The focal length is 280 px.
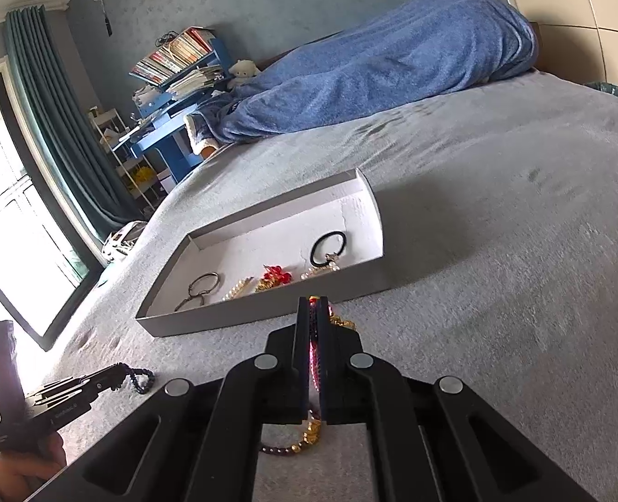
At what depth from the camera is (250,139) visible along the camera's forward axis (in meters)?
1.028

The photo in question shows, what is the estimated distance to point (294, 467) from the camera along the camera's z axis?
0.140m

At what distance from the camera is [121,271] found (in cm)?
51.1

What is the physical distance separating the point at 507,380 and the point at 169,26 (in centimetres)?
233.6

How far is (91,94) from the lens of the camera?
160.2 centimetres

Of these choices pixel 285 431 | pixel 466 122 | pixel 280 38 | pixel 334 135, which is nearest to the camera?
pixel 285 431

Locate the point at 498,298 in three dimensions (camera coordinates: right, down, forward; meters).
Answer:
(0.142, 0.037, 0.176)

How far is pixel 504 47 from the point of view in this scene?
534 millimetres

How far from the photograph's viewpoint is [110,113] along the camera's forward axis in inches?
66.40

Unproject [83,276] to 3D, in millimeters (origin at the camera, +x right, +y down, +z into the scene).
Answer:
(-1739, 217, 1665)

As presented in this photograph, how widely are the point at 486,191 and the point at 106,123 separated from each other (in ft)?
8.169

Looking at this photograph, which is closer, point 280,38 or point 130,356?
point 130,356

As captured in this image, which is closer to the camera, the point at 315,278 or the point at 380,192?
the point at 315,278

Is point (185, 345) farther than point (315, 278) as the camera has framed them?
Yes

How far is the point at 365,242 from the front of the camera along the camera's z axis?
0.293 metres

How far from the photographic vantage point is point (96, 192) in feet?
5.236

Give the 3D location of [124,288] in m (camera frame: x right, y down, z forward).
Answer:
(-0.346, 0.074, 0.449)

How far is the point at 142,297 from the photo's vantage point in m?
0.409

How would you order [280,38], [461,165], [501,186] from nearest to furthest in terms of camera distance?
[501,186]
[461,165]
[280,38]

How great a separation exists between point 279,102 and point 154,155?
1539mm

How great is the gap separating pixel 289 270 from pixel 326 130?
62.0 centimetres

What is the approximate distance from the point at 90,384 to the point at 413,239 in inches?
13.89

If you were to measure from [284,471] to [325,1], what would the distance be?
195.1 cm
